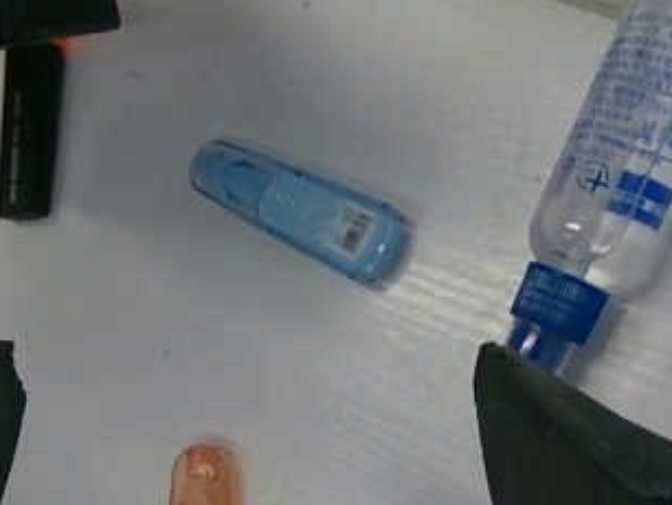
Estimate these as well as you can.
Question: Measure the spot at x=365, y=306 to the blue marker near x=299, y=211, straight line. Answer in millimeters. Answer in JSON.
Answer: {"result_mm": 37}

Question: Measure the spot at x=31, y=321 to the spot at x=565, y=271, straight line. Answer in millimeters. Answer in JSON.
Answer: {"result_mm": 212}

Question: Measure the spot at x=411, y=97 to the spot at x=591, y=31, straight line. Answer in millimeters. Answer in JSON.
Answer: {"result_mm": 59}

Question: Measure the spot at x=31, y=497 to the spot at x=479, y=64, straight line. Answer in millimeters. Answer in JSON.
Answer: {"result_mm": 227}

